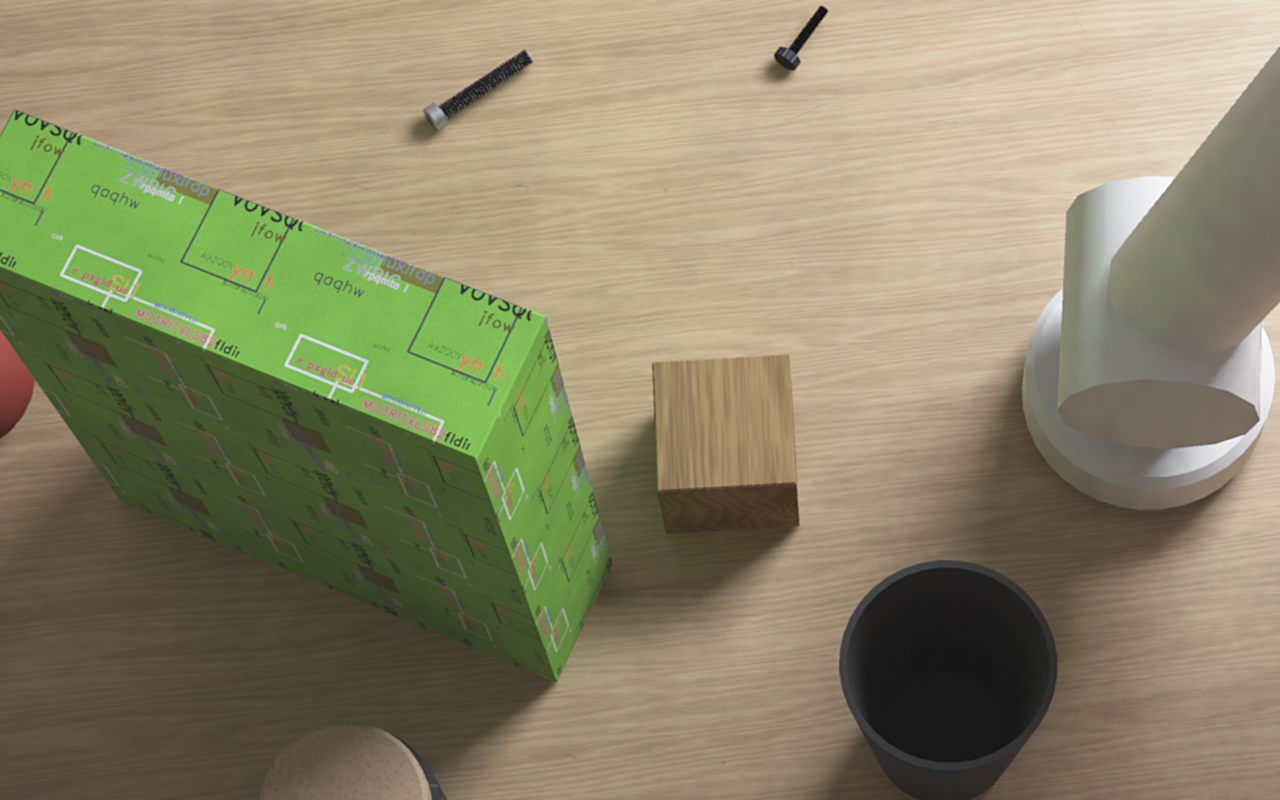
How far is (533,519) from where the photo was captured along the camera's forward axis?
1205 millimetres

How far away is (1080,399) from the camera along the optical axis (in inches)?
50.10

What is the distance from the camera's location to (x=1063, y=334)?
1.292 m

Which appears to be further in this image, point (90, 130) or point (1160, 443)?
point (90, 130)

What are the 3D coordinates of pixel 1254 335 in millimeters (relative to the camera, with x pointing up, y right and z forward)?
(25, 243, 1271)

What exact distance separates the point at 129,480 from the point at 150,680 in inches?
3.47

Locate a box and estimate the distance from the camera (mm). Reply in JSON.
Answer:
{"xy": [302, 395], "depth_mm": 1111}

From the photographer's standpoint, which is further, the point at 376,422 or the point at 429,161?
the point at 429,161

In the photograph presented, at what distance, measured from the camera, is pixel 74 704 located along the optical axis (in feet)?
4.505

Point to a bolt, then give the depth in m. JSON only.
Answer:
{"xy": [476, 90], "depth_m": 1.450}

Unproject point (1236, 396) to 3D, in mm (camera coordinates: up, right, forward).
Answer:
(1, 232, 1255)

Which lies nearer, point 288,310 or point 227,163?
point 288,310

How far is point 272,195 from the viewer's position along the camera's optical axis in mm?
1449

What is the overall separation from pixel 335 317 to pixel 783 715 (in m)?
0.330

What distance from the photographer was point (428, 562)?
1.259 meters

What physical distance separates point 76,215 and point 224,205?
0.053 meters

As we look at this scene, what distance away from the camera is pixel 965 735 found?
4.385 feet

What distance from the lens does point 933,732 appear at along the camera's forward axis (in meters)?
1.338

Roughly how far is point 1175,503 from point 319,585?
1.203ft
